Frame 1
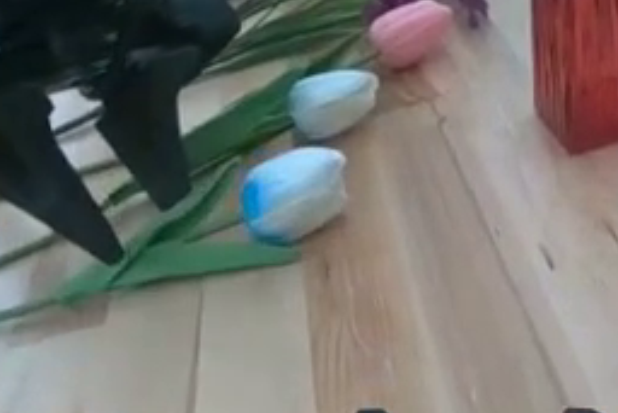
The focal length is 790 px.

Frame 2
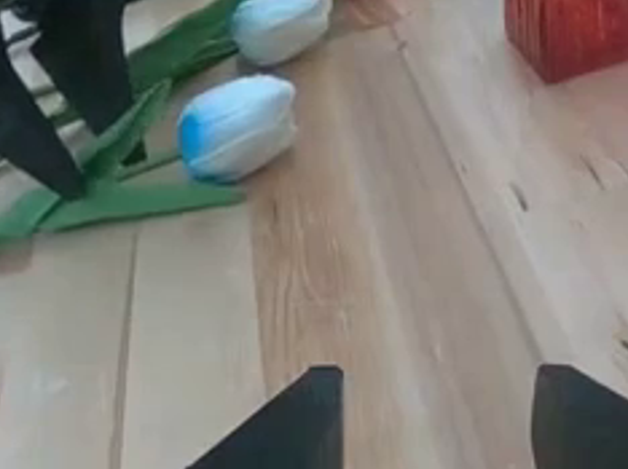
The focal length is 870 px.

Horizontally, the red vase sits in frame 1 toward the right.
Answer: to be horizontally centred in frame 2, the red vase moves left.
